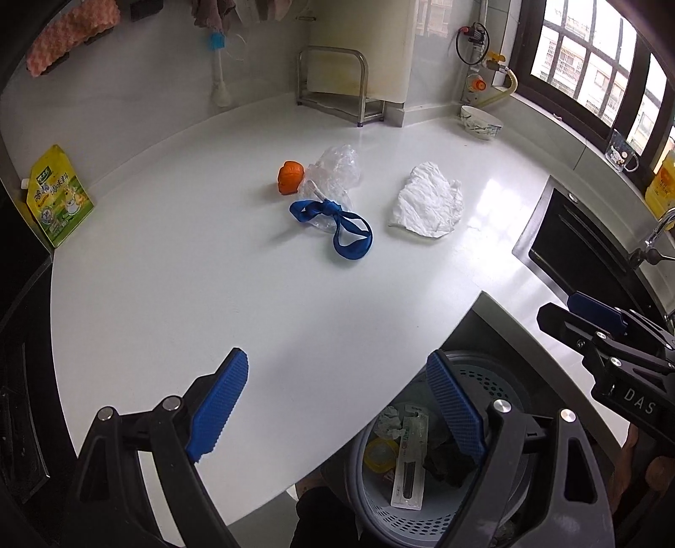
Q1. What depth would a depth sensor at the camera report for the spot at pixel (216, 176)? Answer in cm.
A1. 34.9 centimeters

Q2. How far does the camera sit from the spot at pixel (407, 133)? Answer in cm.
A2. 46.1 centimeters

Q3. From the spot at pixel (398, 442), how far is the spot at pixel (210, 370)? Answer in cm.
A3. 38.0 centimeters

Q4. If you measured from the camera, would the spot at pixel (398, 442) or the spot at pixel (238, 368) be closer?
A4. The spot at pixel (238, 368)

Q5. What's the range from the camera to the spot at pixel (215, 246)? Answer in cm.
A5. 27.0 centimeters

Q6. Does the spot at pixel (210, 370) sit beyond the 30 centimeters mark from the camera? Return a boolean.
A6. False

